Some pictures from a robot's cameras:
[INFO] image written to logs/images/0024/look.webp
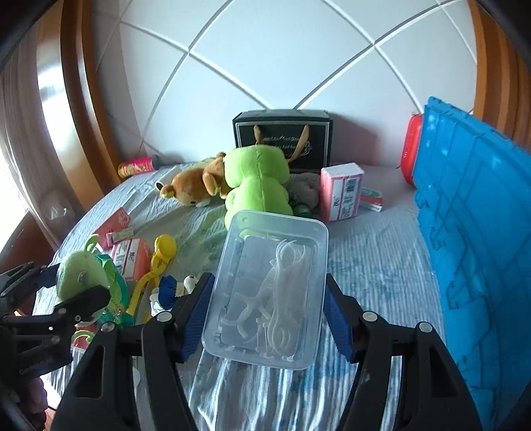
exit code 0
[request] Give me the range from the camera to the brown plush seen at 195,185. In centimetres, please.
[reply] The brown plush seen at 195,185 sits about 46.2 centimeters away.
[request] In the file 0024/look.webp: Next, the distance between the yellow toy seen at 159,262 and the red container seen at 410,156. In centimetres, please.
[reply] The distance is about 70.8 centimeters.
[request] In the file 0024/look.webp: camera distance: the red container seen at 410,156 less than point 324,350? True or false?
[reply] false
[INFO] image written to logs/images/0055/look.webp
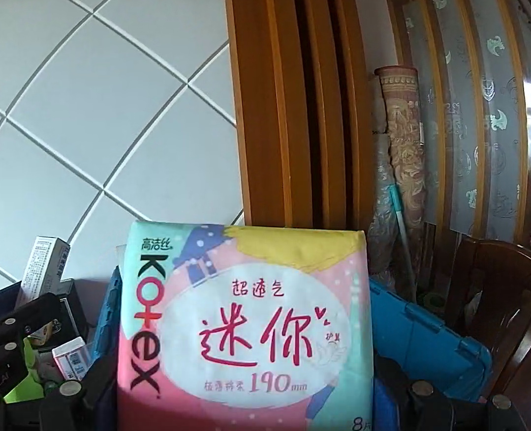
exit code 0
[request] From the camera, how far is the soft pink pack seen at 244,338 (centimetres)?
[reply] Somewhere near 7.9 centimeters.
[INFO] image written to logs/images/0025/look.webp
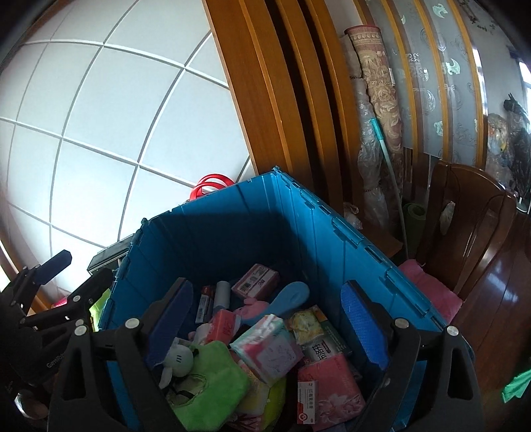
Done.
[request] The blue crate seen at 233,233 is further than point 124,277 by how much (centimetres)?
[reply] The blue crate seen at 233,233 sits 27.3 centimeters further back.
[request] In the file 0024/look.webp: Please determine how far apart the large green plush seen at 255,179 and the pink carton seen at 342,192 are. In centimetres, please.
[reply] That's roughly 17.6 centimeters.
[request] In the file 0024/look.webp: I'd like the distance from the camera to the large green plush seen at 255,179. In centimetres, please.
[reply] Maybe 38.2 centimeters.
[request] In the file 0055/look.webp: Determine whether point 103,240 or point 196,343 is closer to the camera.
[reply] Point 196,343 is in front.
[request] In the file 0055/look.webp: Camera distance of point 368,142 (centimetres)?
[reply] Roughly 105.8 centimeters.
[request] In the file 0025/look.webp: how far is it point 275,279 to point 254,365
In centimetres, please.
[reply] I get 35.4 centimeters.
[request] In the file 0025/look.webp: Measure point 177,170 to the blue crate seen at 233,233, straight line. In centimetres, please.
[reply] Around 38.9 centimeters, point to point.
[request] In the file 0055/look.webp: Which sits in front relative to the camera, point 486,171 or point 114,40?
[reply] That would be point 114,40.
